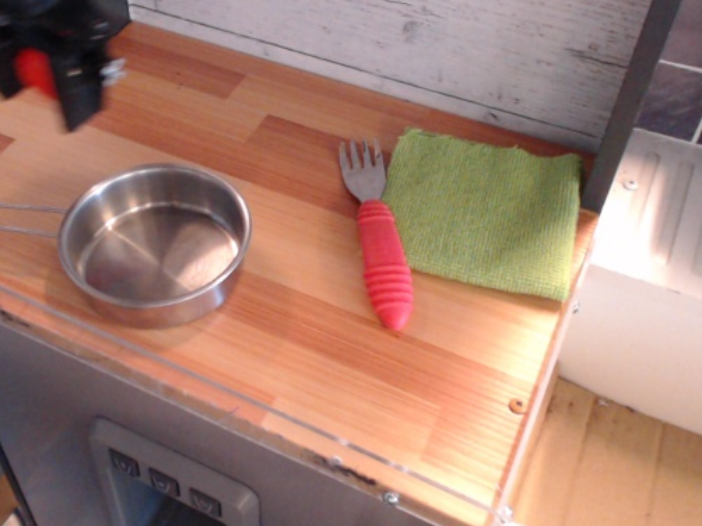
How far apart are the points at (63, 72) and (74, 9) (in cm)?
3.0
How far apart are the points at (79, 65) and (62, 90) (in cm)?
1.8
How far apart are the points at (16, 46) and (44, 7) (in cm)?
5.5
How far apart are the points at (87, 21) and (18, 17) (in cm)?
3.4
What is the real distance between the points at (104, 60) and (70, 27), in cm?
2.1
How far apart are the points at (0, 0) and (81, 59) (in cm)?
4.7
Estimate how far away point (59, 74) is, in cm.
40.1
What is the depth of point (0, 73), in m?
0.44
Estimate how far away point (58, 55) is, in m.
0.40
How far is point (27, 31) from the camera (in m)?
0.41
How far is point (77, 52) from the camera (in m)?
0.40
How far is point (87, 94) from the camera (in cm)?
42.7
